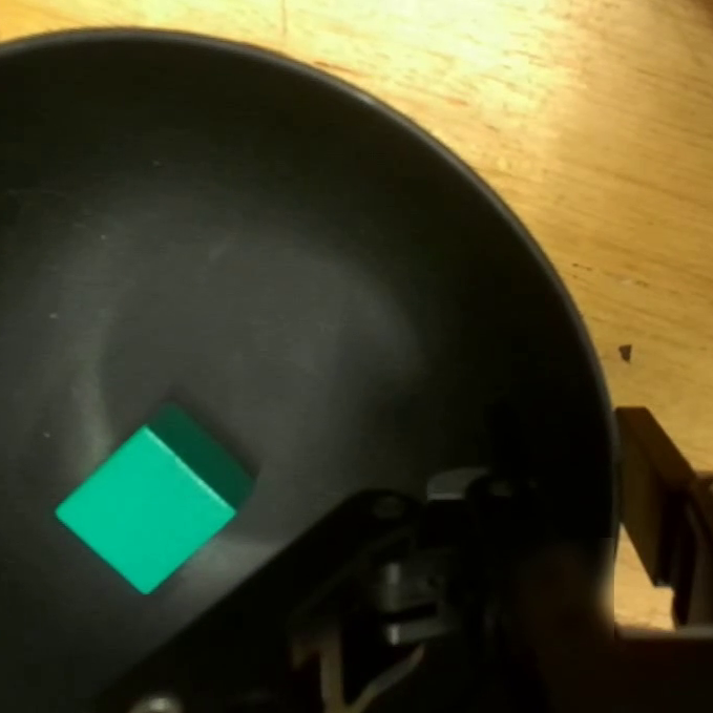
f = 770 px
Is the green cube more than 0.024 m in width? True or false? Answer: true
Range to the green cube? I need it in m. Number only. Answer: 0.185
